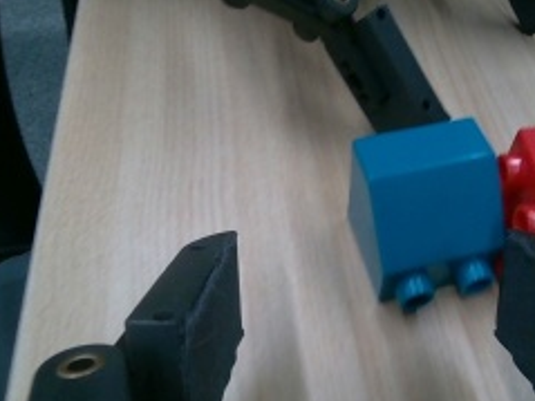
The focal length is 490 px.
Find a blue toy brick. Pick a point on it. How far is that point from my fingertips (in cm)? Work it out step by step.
Where the fingertips would meet: pixel (366, 259), depth ≈ 11.2 cm
Blue toy brick: pixel (426, 216), depth ≈ 11.4 cm
Forward = object depth − fingertip depth = 11.4 − 11.2 = 0.2 cm
Right of the fingertips ≈ 1.4 cm
Down from the fingertips ≈ -1.0 cm
Distance = √(forward² + right² + down²) = √(0.2² + 1.4² + (-1.0)²) = 1.7 cm
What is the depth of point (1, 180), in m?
0.344
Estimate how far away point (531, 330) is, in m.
0.083
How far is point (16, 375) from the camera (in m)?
0.118
